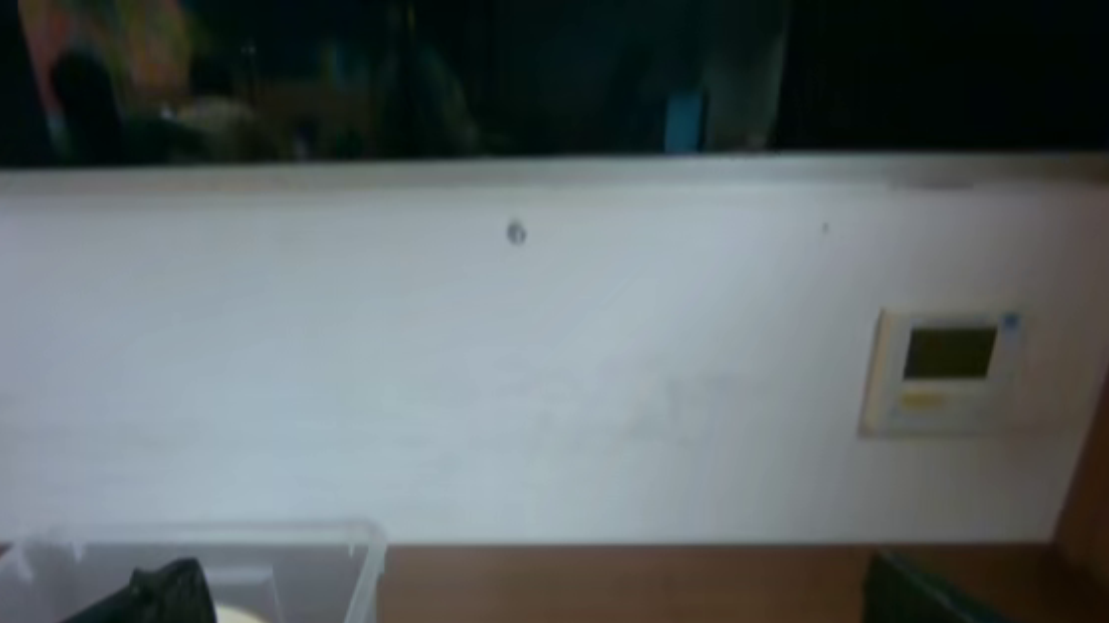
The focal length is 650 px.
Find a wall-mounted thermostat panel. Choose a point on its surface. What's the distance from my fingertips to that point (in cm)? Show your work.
Where the fingertips would meet: at (520, 592), depth ≈ 9.5 cm
Wall-mounted thermostat panel: at (944, 369), depth ≈ 61.6 cm
Forward = object depth − fingertip depth = 61.6 − 9.5 = 52.1 cm
Right of the fingertips ≈ 40.6 cm
Down from the fingertips ≈ -2.2 cm
Distance = √(forward² + right² + down²) = √(52.1² + 40.6² + (-2.2)²) = 66.1 cm
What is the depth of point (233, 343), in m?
0.624
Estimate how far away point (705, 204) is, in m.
0.572
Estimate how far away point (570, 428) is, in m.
0.650
